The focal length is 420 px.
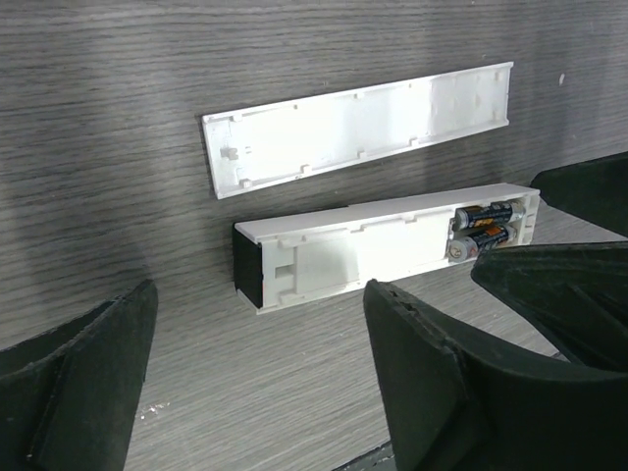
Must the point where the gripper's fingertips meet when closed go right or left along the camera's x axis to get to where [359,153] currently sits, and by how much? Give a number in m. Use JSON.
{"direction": "right", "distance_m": 0.035}

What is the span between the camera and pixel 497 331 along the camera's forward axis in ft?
0.896

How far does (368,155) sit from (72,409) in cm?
14.0

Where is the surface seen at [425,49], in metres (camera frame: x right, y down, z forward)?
(0.046, -0.077, 0.180)

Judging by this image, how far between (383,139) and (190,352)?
0.385 ft

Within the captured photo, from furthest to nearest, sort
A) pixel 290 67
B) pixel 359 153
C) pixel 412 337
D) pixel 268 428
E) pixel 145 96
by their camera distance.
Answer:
1. pixel 268 428
2. pixel 359 153
3. pixel 290 67
4. pixel 145 96
5. pixel 412 337

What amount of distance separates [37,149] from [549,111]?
0.238m

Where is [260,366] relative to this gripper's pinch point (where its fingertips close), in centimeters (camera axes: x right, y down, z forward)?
(-0.7, 3.9, 3.5)

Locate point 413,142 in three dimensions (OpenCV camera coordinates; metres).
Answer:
(0.043, -0.040, 0.190)

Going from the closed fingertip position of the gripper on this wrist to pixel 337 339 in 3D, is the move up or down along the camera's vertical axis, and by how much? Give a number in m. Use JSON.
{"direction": "down", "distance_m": 0.031}

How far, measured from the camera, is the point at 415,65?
0.179 m

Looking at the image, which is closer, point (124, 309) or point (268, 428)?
point (124, 309)

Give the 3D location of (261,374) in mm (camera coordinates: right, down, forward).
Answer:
(-24, 61, 186)

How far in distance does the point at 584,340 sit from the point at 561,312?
0.040ft

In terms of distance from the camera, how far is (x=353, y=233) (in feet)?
0.522

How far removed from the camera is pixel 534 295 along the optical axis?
0.169 metres

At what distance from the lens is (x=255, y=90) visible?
0.481 feet

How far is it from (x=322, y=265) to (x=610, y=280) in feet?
0.312

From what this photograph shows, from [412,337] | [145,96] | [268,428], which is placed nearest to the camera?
[412,337]

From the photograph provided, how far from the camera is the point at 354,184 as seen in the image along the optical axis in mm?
181

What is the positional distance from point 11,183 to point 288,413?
0.152 meters

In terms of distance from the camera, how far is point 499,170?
22.7 cm

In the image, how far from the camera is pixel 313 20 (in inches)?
5.93

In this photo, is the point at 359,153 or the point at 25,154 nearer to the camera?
the point at 25,154

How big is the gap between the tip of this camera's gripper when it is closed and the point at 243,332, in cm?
3.6

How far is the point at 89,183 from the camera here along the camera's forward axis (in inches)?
5.00

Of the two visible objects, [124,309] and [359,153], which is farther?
[359,153]
